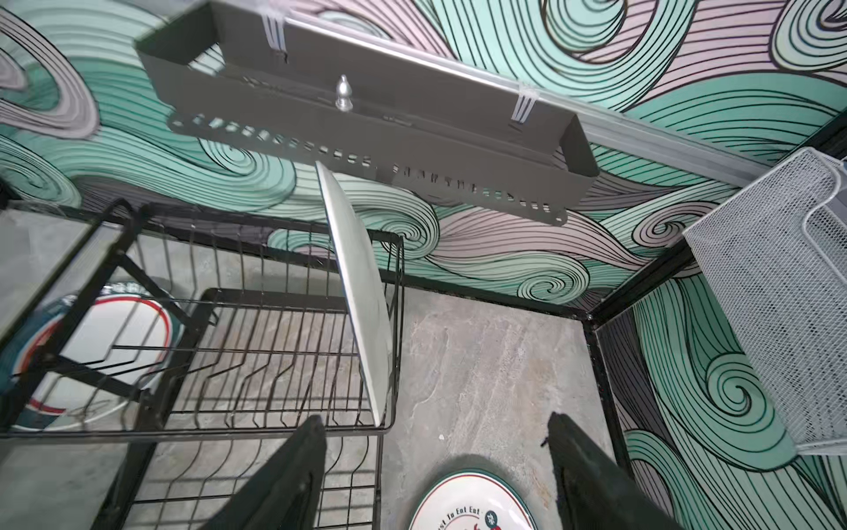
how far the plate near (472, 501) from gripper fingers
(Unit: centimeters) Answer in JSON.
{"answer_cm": 44.8}
